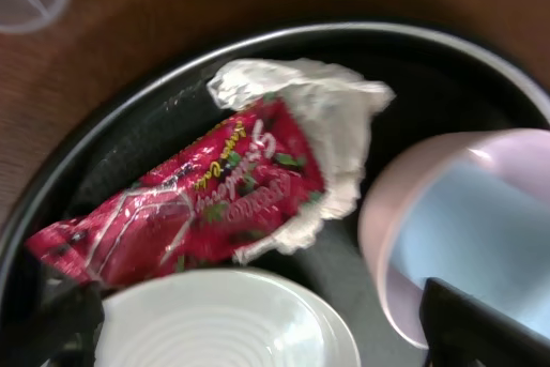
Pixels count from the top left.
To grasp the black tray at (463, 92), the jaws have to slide right.
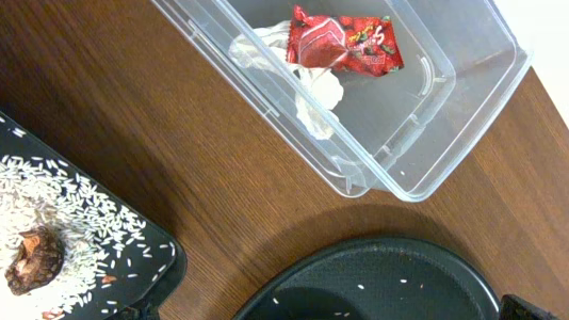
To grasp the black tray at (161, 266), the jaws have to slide left.
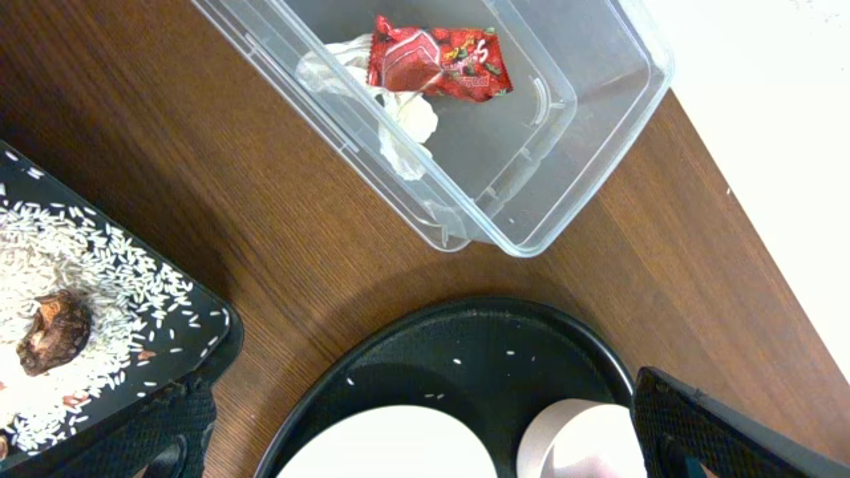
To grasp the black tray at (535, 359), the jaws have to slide right.
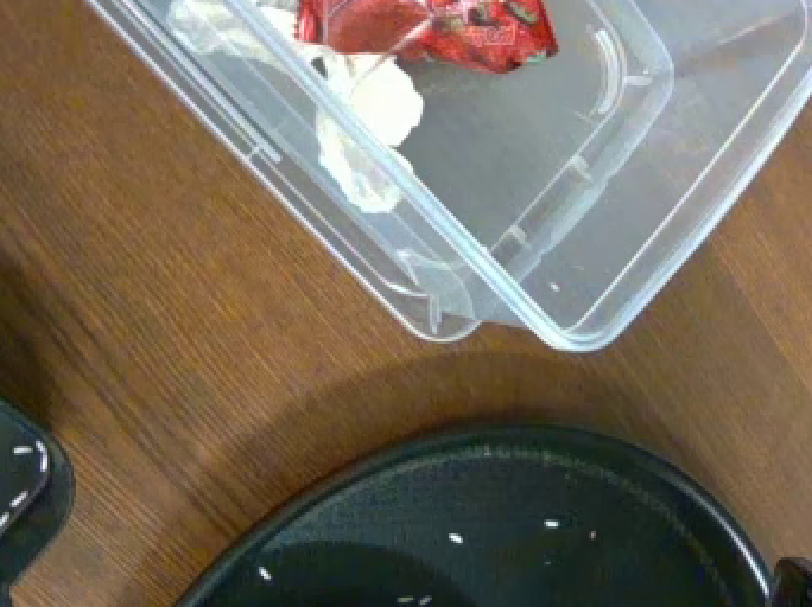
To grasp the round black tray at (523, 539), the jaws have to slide right.
